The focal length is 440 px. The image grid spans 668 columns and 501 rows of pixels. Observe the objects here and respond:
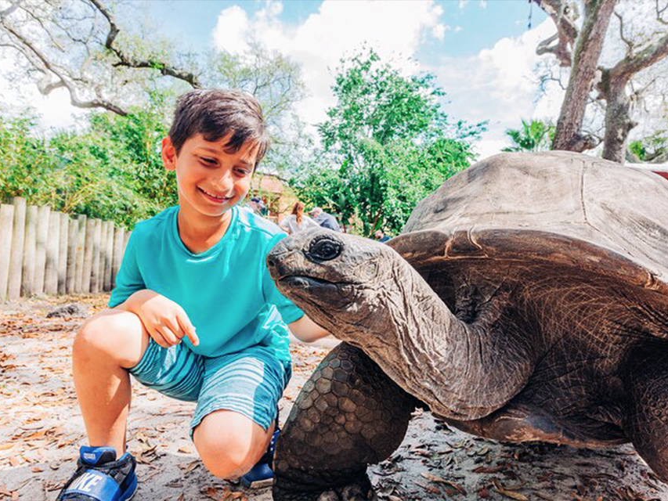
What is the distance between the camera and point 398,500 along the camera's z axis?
64.0 inches

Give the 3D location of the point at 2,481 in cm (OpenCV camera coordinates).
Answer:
(-129, 90, 176)

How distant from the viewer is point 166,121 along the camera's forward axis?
10.4m

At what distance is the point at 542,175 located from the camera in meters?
1.81

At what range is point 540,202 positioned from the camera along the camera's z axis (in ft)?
5.35

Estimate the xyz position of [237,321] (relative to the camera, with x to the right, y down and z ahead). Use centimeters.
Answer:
(-36, 27, 169)

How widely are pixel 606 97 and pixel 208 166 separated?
33.0ft

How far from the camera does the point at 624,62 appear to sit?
8.86 meters

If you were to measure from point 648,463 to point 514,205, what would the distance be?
0.91m

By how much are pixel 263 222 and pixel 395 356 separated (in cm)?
89

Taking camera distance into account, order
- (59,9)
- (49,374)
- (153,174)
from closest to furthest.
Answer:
1. (49,374)
2. (153,174)
3. (59,9)

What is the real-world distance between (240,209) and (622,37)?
14364 millimetres

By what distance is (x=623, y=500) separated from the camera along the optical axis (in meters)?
1.66

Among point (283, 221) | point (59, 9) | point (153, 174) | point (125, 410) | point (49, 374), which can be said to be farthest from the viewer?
point (59, 9)

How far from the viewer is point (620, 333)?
148 cm

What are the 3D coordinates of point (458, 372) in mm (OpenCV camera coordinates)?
(364, 356, 1283)

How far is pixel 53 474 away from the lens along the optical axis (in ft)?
5.92

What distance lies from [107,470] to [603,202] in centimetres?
199

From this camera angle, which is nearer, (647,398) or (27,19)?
(647,398)

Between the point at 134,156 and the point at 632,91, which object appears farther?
the point at 632,91

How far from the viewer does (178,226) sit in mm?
1754

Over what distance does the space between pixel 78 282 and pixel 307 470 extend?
23.6 feet

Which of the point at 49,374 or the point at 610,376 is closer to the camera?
the point at 610,376
